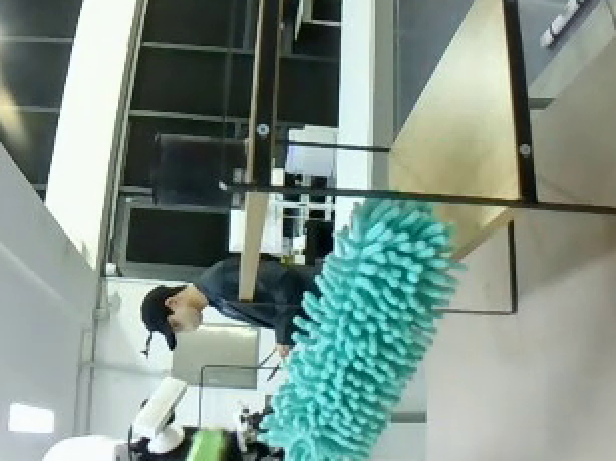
the duster at (358,337) or the spot at (472,297) farther away	spot at (472,297)
the shelf at (474,109) distance from lens (feet)	1.9
nearest pick (the spot at (448,365), the spot at (29,19))	spot at (448,365)
